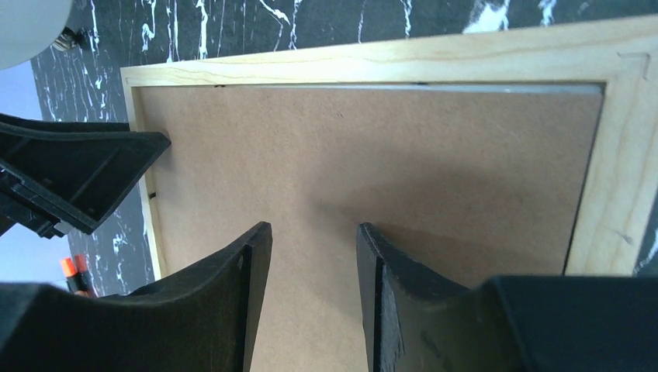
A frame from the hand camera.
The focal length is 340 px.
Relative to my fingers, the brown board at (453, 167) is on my right.
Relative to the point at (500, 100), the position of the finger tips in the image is lower.
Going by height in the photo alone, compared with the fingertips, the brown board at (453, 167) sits higher.
